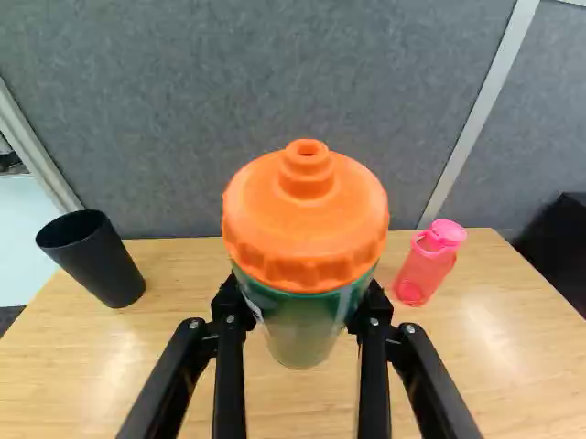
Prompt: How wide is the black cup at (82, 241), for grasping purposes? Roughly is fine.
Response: 0.08 meters

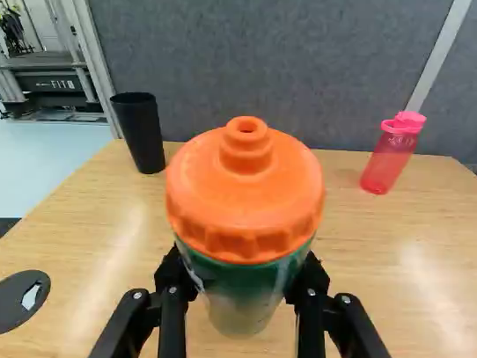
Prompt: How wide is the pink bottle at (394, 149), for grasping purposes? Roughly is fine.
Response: 0.06 meters

